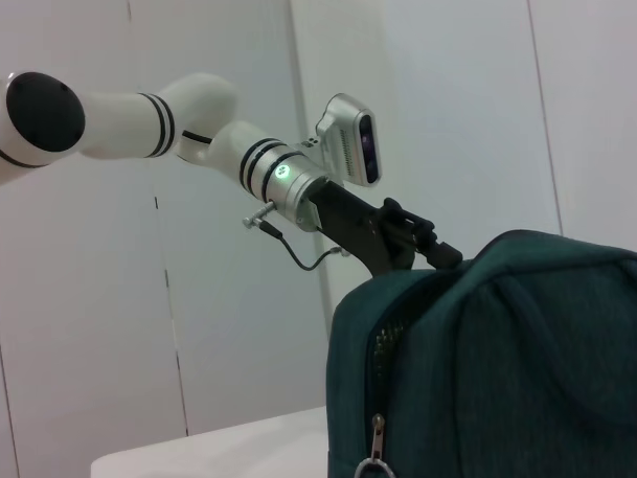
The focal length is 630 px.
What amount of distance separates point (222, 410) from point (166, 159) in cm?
55.7

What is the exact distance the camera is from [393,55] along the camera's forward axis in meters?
1.029

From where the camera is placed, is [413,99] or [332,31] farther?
[332,31]

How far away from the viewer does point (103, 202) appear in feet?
4.404

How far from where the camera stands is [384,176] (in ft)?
3.619

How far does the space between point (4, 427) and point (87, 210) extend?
18.60 inches

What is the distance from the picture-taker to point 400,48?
100.6cm

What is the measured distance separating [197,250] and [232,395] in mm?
327

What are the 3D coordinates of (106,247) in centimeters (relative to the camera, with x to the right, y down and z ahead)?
(-44.7, 1.8, 134.6)

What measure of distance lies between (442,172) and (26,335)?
3.026ft

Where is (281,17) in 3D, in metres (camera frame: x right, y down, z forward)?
(-0.081, -0.494, 1.418)

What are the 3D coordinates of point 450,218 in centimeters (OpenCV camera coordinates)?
(19.7, -3.1, 94.5)

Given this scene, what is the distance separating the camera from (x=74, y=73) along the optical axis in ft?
4.353

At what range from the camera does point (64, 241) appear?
1.331 meters

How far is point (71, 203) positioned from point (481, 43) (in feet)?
2.954

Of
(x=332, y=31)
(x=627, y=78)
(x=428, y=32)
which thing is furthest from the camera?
(x=332, y=31)

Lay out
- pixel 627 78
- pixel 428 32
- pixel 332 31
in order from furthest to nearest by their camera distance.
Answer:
pixel 332 31, pixel 428 32, pixel 627 78

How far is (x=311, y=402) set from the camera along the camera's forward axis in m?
1.414

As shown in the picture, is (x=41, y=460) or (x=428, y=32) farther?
(x=41, y=460)

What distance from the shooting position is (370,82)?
43.53 inches

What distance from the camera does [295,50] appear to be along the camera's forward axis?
4.650 ft

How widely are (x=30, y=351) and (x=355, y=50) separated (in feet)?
2.925

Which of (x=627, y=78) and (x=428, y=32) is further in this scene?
(x=428, y=32)
